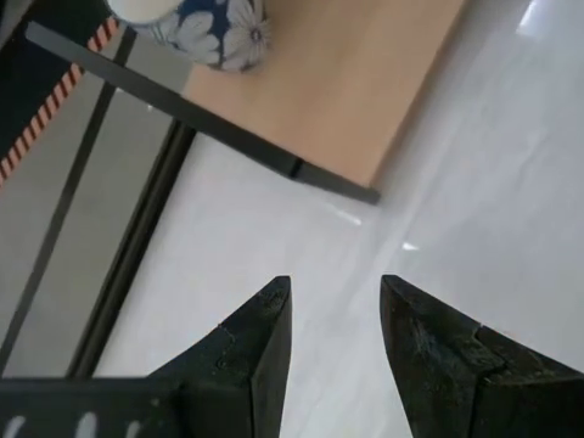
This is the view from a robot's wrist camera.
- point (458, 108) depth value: 312 mm
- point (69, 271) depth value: 1667 mm
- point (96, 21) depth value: 1671 mm
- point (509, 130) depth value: 297 mm
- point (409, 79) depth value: 281 mm
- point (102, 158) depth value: 1620 mm
